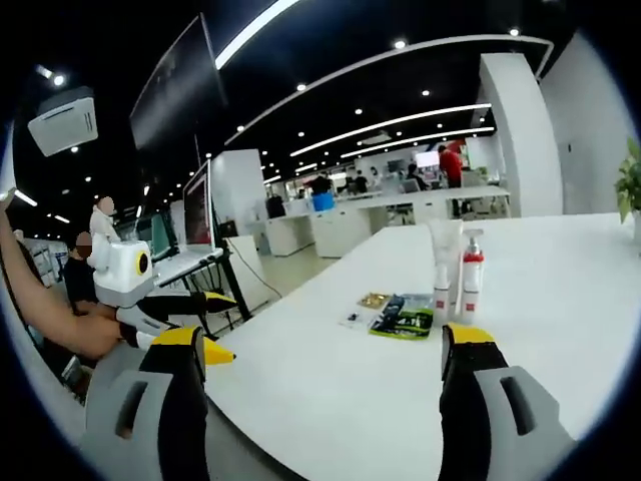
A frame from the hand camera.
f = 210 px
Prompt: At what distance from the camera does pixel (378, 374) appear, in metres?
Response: It's 0.258 m away.

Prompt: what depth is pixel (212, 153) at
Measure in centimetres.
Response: It's about 427.9 cm away.

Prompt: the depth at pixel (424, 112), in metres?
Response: Its depth is about 3.856 m.

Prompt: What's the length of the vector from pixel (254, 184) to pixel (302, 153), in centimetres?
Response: The distance is about 162.7 cm.

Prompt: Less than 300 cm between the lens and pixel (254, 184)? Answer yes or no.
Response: no

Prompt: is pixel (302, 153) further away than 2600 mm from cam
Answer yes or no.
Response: yes

